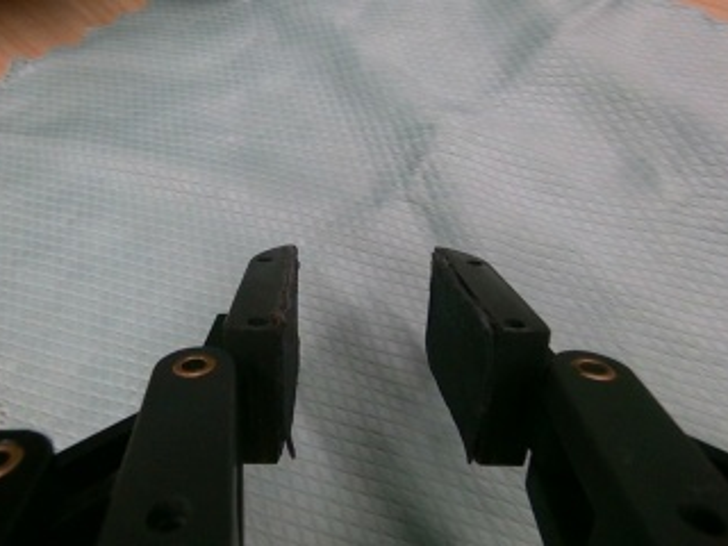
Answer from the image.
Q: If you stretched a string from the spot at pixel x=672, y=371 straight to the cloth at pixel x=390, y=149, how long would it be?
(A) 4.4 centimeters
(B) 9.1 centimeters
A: B
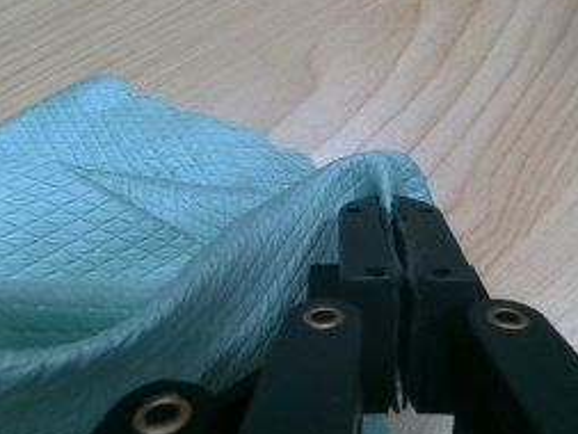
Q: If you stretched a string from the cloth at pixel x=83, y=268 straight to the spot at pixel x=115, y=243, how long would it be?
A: 0.7 centimeters
